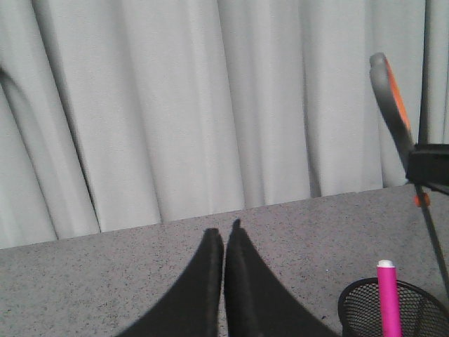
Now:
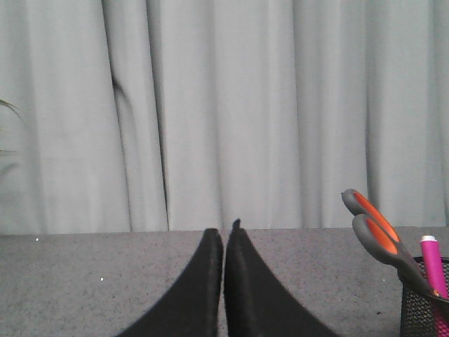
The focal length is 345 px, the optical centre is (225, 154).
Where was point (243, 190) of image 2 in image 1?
[180, 177]
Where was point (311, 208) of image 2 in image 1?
[253, 186]
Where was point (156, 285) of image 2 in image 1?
[87, 316]
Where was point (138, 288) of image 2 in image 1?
[65, 324]
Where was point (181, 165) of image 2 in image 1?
[104, 161]
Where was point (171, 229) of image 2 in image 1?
[103, 230]
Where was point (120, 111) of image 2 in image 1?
[16, 103]
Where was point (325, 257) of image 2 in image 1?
[269, 247]
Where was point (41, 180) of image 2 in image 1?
out of view
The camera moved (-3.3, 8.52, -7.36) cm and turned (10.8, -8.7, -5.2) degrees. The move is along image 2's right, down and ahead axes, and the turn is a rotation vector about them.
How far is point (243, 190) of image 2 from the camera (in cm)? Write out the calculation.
Same point in image 1: (180, 177)
Lens distortion: small
Corrected for the turn = (180, 177) rotated by (-10.8, 8.7, 5.2) degrees = (227, 242)
Parallax in y = 242 - 190 = 52 px
Pixels from centre = 242 - 154 = 88 px
Depth = (focal length * move down - pixels from centre * move ahead) / parallax = (345 * 8.52 - 88 * (-7.36)) / 52 = (2939.4 - (-647.68)) / 52 = 3587.08 / 52 = 69.0 cm
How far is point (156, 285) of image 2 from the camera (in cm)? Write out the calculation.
Same point in image 1: (87, 316)
Lens distortion: small
Corrected for the turn = (87, 316) rotated by (-10.8, 8.7, 5.2) degrees = (116, 380)
Parallax in y = 380 - 285 = 95 px
Pixels from centre = 380 - 154 = 226 px
Depth = (focal length * move down - pixels from centre * move ahead) / parallax = (345 * 8.52 - 226 * (-7.36)) / 95 = (2939.4 - (-1663.36)) / 95 = 4602.76 / 95 = 48.5 cm
